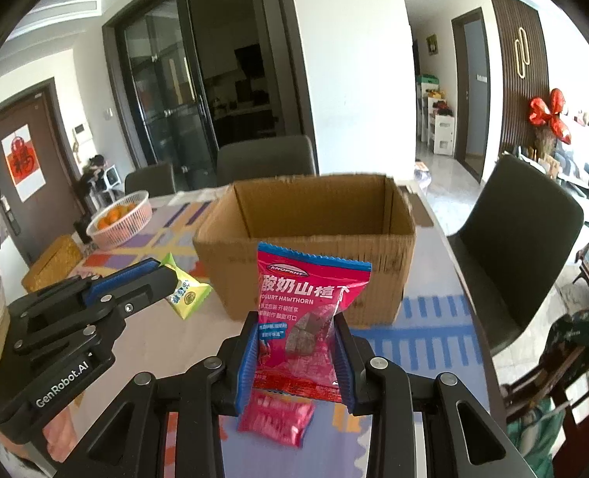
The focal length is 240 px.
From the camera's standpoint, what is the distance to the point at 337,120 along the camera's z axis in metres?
1.24

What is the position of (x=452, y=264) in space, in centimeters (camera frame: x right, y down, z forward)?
(27.4, 4.1, 35.1)

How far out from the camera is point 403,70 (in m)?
0.97

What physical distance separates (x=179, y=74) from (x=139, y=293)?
1.88m

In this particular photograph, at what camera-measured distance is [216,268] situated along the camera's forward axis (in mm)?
262

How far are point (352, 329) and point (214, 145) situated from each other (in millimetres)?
1667

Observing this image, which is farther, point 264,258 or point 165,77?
point 165,77

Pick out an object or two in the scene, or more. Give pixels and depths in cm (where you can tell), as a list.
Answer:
- open cardboard box [311,242]: 21.6 cm
- yellow-brown block [54,261]
- pink yogurt hawthorn bag [309,308]: 9.9 cm

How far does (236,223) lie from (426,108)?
3.88 meters

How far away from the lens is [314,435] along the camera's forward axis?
0.19 metres

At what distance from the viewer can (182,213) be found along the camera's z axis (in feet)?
2.19

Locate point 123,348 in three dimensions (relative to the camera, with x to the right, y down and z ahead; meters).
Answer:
(-0.295, 0.182, 0.303)

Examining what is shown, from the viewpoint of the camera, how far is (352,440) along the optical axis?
0.590 ft

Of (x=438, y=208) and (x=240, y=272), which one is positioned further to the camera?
(x=438, y=208)

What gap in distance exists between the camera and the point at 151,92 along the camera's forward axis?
140.2 centimetres

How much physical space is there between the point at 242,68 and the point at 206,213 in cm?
345.0

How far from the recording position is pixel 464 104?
7.403ft

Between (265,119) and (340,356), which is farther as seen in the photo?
(265,119)
